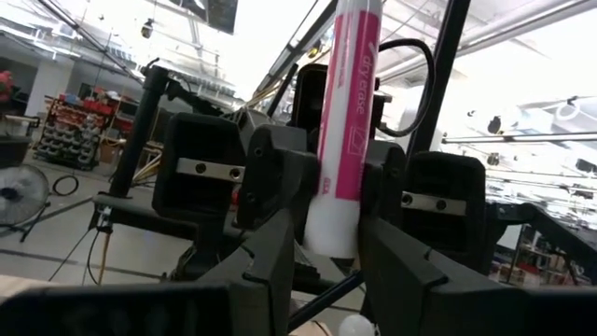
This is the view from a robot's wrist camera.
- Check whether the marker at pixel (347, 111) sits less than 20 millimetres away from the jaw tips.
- No
